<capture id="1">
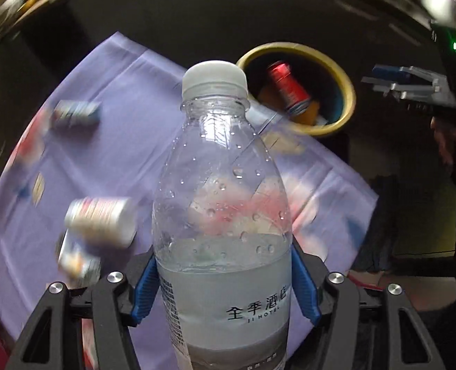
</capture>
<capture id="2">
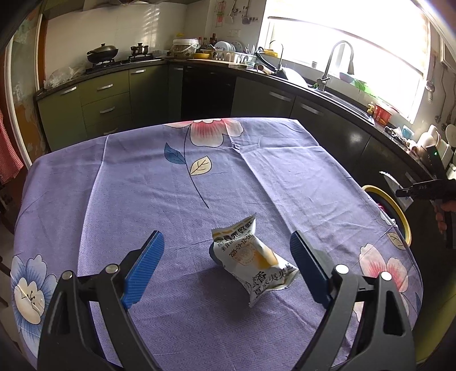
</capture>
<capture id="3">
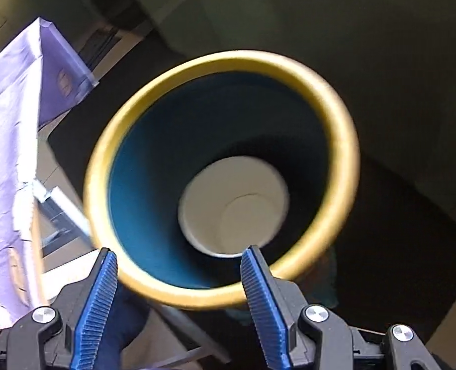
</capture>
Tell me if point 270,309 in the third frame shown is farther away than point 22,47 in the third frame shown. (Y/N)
N

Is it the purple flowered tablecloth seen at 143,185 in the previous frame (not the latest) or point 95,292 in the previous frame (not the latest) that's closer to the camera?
Comparing the purple flowered tablecloth seen at 143,185 in the previous frame (not the latest) with point 95,292 in the previous frame (not the latest), the nearer to the camera is point 95,292 in the previous frame (not the latest).

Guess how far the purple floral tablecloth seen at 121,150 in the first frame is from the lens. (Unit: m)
The depth of the purple floral tablecloth seen at 121,150 in the first frame is 0.277 m.

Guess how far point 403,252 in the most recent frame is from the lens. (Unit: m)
The depth of point 403,252 in the most recent frame is 0.740 m.

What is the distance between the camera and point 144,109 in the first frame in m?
Looking through the camera, point 144,109 in the first frame is about 0.294 m away.

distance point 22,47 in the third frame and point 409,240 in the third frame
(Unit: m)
Point 409,240 in the third frame lies at a distance from point 22,47 in the third frame of about 0.991 m.

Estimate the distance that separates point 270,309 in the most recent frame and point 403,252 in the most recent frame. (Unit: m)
The real-world distance between point 270,309 in the most recent frame and point 403,252 in the most recent frame is approximately 0.831 m.

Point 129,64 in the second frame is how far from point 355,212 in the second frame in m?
Straight-line distance, point 355,212 in the second frame to point 129,64 in the second frame: 1.727 m.

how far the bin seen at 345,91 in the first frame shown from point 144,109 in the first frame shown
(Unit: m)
Measured point to point, the bin seen at 345,91 in the first frame shown and point 144,109 in the first frame shown are 0.371 m apart.

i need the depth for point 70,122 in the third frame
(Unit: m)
The depth of point 70,122 in the third frame is 1.422 m.

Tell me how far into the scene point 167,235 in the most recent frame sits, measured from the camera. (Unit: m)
The range from the camera to point 167,235 in the most recent frame is 0.359 m.

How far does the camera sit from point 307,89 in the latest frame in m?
From the lens, point 307,89 in the latest frame is about 0.262 m away.

